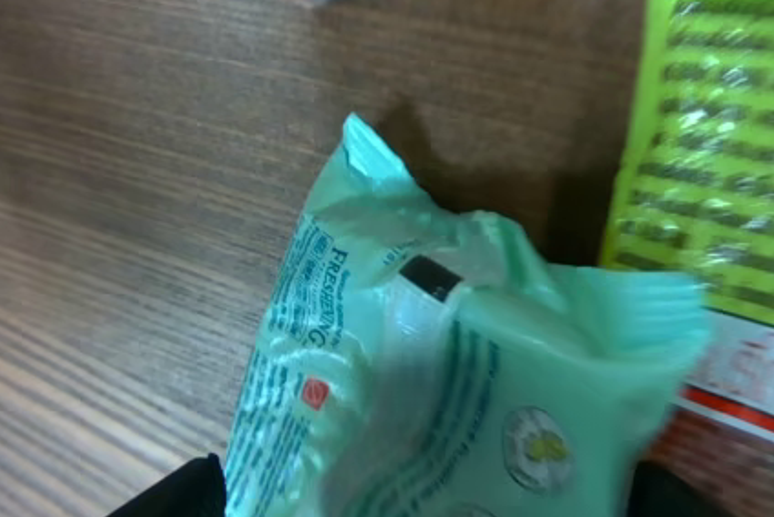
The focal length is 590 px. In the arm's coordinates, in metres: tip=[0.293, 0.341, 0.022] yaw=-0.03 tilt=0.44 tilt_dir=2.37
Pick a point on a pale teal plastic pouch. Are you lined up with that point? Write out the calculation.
Pale teal plastic pouch: at (464, 373)
Where the gripper would land: (423, 488)
Error right in the picture: about 0.007 m
Error up in the picture: about 0.020 m
Picture right, in the arm's axes = (cos(yaw), sin(yaw)) = (cos(-0.03), sin(-0.03)) = (1.000, -0.030)
Picture up, in the arm's axes = (-sin(yaw), cos(yaw)) = (0.030, 1.000)
Move = error right * picture right + error up * picture up = 0.007 * (1.000, -0.030) + 0.020 * (0.030, 1.000) = (0.008, 0.020) m
Target = tip + move = (0.293, 0.341) + (0.008, 0.020) = (0.301, 0.361) m
Distance to move = sqrt(0.008^2 + 0.020^2) = 0.022 m
Lined up (within 0.02 m)? 0.022 >= 0.02, so no
